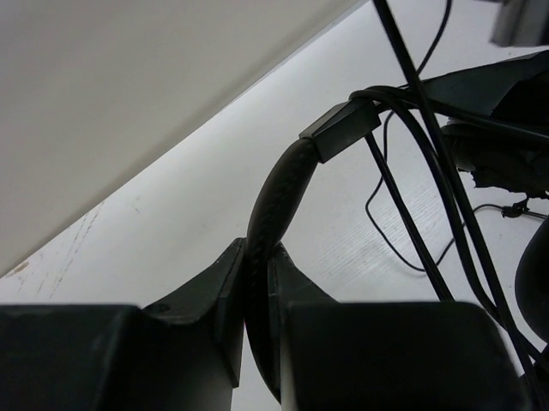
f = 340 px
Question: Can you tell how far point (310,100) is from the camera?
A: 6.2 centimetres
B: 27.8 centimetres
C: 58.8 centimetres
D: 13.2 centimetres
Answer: C

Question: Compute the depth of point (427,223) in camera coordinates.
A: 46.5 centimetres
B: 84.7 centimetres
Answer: A

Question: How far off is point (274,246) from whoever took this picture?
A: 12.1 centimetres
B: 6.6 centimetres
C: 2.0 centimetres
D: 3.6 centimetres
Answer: A

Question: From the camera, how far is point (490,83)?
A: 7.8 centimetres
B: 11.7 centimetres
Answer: B

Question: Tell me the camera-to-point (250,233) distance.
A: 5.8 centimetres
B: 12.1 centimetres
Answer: B

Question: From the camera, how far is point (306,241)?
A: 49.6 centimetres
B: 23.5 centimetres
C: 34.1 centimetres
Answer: A

